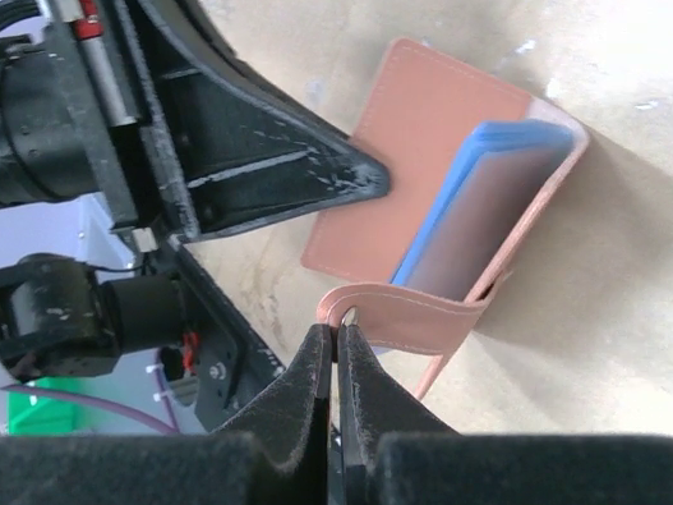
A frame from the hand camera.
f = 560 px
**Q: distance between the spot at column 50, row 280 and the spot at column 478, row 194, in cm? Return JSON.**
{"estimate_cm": 33.0}

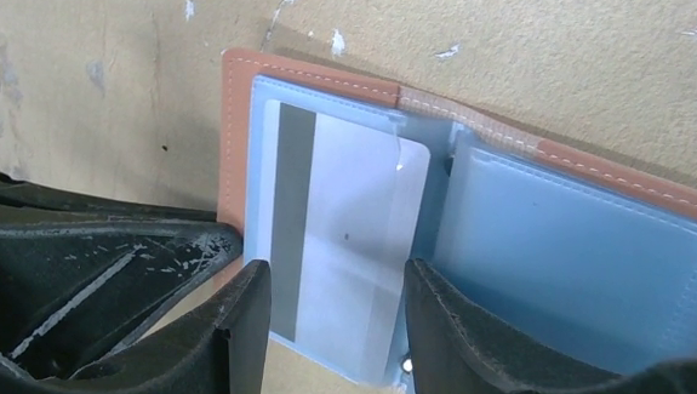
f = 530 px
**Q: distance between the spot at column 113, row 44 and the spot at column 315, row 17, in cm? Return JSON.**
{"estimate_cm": 12.1}

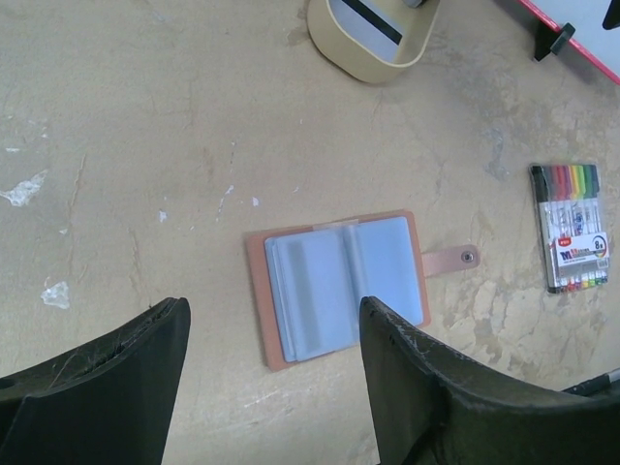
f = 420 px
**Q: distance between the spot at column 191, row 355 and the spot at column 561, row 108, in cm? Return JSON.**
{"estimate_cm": 49.7}

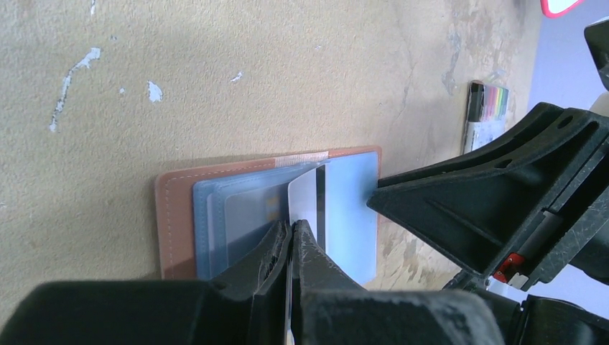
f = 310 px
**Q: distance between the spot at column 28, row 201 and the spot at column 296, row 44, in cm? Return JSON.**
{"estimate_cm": 12.7}

